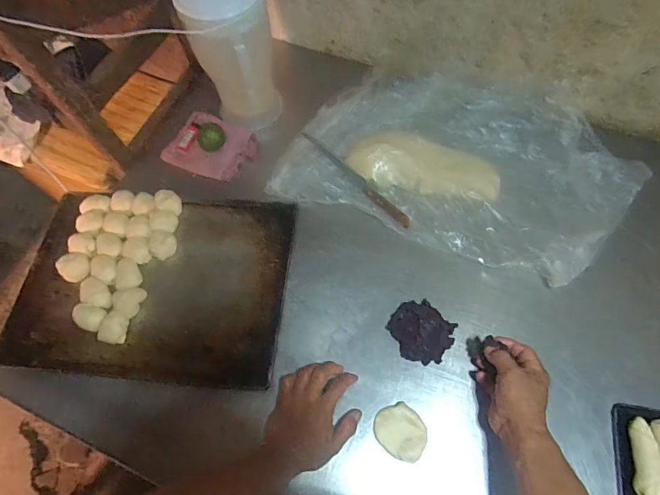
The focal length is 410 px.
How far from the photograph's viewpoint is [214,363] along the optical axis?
650 millimetres

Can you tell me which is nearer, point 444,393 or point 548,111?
point 444,393

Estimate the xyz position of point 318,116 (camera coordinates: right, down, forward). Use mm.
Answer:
(-23, -265, 834)

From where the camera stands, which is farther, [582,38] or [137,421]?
[582,38]

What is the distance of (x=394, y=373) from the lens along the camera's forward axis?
0.632 metres

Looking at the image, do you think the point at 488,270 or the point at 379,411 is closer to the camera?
the point at 379,411

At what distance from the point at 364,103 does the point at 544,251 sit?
439 mm

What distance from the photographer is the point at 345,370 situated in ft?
2.091

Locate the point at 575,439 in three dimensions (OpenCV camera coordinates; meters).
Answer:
(0.351, 0.275, 0.589)

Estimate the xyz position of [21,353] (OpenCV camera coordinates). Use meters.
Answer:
(-0.498, 0.171, 0.663)

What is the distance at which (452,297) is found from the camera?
71.4 cm

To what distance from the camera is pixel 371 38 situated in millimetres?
866

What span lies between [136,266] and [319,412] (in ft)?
1.308

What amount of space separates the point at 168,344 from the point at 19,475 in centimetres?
125.7

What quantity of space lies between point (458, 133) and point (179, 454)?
28.08 inches

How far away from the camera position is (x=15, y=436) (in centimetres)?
142.1

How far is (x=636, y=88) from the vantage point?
76.2 centimetres

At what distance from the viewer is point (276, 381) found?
0.624 metres

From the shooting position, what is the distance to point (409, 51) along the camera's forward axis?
85.1 cm

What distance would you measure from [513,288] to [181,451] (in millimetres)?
563

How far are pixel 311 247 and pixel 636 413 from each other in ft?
1.751
